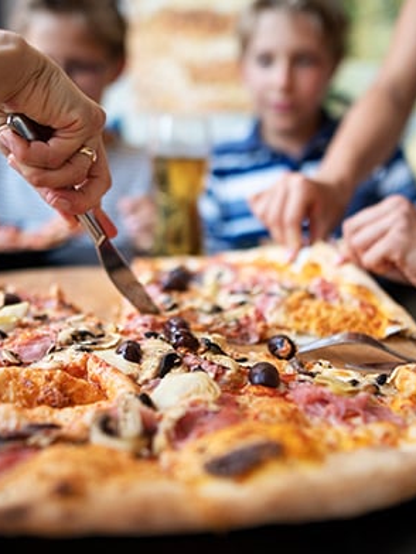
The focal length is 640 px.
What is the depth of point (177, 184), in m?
0.81
